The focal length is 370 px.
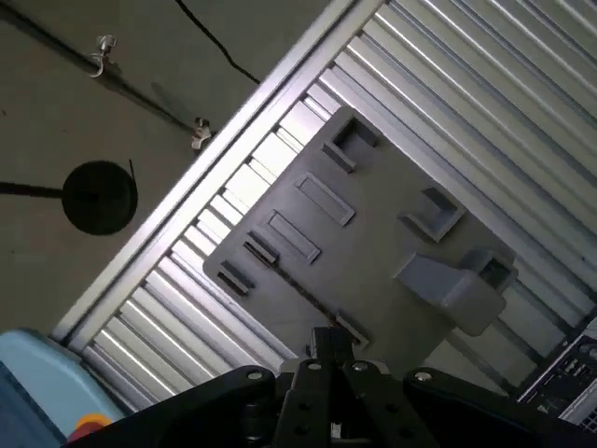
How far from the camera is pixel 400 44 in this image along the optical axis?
34.5 centimetres

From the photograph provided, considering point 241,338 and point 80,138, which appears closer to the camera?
point 241,338

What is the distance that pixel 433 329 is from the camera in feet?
1.14

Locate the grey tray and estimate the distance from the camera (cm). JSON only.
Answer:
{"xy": [382, 233], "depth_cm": 34.2}

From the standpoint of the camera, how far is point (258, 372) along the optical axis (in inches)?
4.49

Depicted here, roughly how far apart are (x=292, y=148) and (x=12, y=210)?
4.176 ft

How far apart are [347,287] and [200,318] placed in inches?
5.75

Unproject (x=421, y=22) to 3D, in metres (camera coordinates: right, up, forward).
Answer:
(0.115, 0.192, 0.343)

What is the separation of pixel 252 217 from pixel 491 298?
21.2cm

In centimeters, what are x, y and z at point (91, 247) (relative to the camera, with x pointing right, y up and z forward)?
(-67.5, -6.5, 119.2)

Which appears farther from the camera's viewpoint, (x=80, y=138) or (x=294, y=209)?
(x=80, y=138)

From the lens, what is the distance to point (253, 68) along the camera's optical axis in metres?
1.16

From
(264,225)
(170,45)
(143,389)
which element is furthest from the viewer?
(170,45)

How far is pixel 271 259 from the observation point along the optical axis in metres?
0.32

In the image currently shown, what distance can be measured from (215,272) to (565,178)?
33.6cm

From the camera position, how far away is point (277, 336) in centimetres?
34.7

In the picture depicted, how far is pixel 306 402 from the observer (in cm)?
9.4

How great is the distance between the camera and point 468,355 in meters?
0.35
